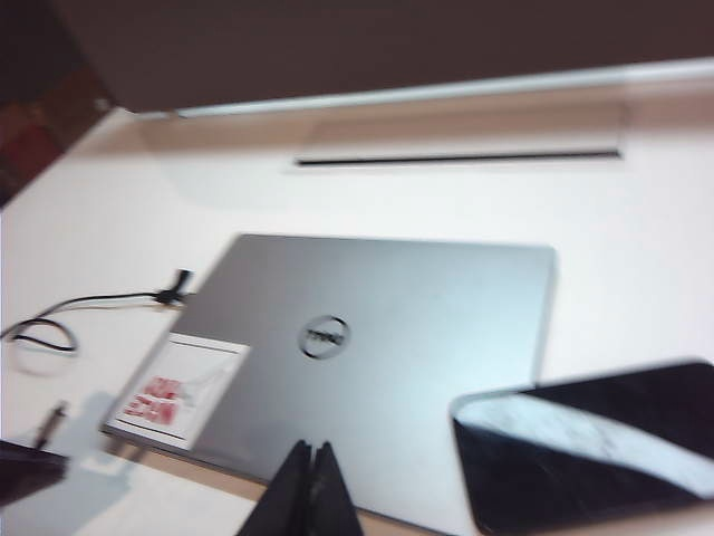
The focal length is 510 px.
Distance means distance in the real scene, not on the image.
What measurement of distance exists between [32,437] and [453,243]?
413 mm

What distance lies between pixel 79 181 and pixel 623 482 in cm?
83.7

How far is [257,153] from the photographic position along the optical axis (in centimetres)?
70.7

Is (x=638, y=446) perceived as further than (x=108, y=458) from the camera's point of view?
No

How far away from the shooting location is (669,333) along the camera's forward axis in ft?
1.14

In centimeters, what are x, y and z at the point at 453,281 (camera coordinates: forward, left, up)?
(41.0, -7.3, -1.3)

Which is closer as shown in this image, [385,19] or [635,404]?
[635,404]

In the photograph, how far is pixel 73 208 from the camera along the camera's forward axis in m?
0.75

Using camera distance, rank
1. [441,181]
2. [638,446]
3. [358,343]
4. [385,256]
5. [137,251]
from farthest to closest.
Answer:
[137,251] > [441,181] > [385,256] > [358,343] > [638,446]

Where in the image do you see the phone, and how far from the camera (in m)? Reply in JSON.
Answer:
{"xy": [590, 453], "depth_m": 0.293}

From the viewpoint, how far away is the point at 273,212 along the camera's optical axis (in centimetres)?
59.2

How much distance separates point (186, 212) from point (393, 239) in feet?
1.03

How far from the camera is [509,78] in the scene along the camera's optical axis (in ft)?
1.99

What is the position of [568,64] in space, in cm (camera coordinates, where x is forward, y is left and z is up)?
(56.7, -22.8, 22.5)

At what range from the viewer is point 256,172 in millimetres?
670

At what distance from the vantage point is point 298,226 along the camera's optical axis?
560mm

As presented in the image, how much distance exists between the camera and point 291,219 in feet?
1.88

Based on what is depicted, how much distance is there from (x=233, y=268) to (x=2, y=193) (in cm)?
265.7
